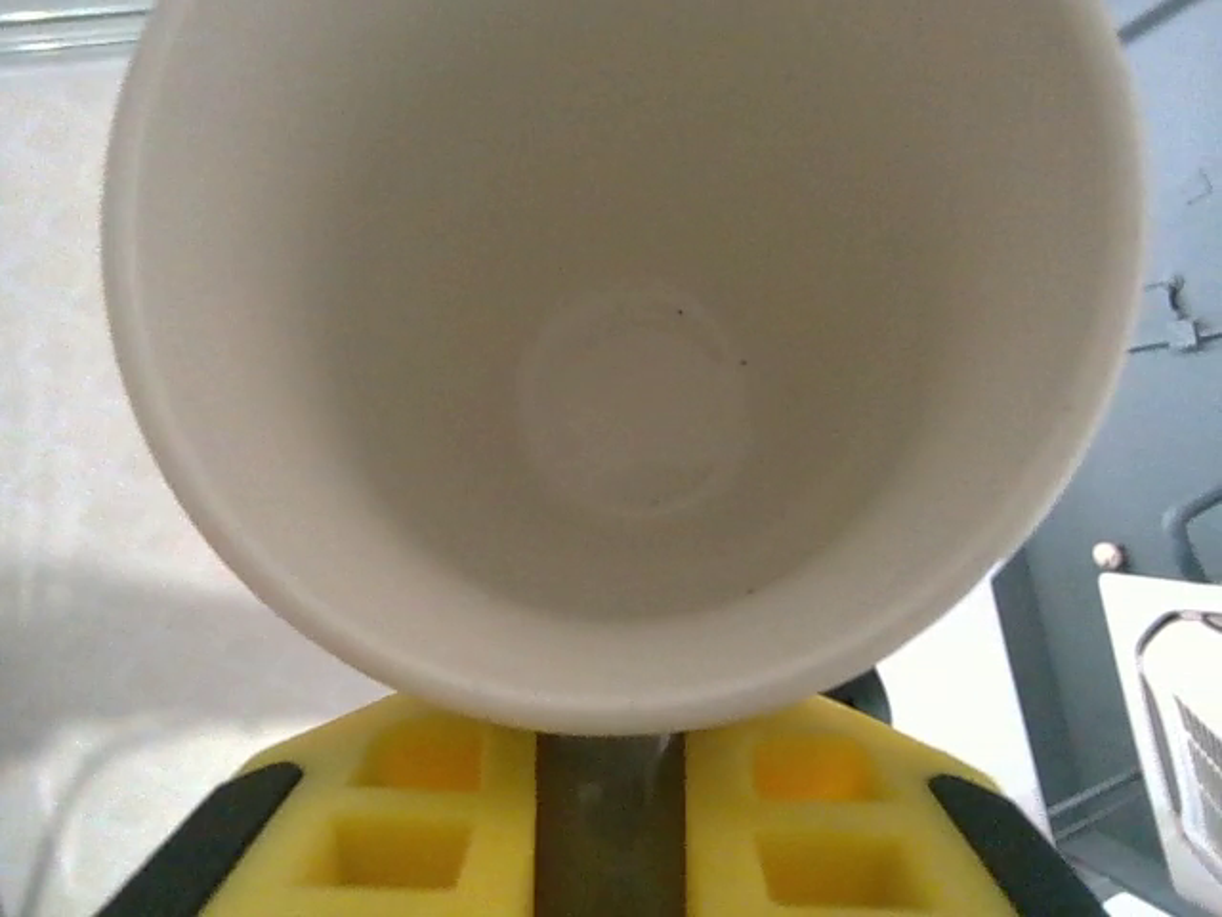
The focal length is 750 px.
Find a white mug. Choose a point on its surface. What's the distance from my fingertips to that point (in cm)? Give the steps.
Where the fingertips would meet: at (616, 688), depth: about 9.5 cm
White mug: at (608, 362), depth: about 12.7 cm
Ahead = object depth - fingertip depth = 12.7 - 9.5 = 3.2 cm
Right of the fingertips: about -0.1 cm
Down from the fingertips: about -4.5 cm
Straight-line distance = sqrt(ahead^2 + right^2 + down^2) = sqrt(3.2^2 + (-0.1)^2 + (-4.5)^2) = 5.5 cm
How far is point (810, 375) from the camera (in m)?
0.10
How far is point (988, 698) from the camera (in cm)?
81.7
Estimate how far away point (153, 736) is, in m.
0.60
